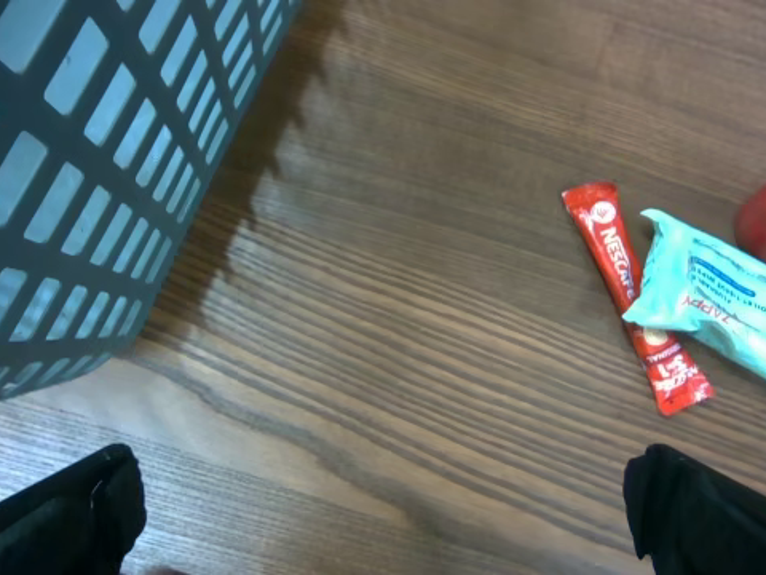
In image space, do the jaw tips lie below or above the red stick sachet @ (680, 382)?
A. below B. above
A
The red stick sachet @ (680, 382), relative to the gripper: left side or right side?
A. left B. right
B
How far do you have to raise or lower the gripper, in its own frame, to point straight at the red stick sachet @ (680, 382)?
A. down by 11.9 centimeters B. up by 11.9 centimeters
A
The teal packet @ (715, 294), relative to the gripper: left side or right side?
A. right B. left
A
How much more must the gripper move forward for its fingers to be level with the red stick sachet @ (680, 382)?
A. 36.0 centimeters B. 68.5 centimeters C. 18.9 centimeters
C
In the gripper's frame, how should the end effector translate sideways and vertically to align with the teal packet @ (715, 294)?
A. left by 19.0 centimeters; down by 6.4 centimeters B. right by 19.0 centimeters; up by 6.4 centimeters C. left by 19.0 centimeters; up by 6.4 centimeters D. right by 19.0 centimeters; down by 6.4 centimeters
D
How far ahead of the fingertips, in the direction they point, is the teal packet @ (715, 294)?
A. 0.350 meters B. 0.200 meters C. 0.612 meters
B
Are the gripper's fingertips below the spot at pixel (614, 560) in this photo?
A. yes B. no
B
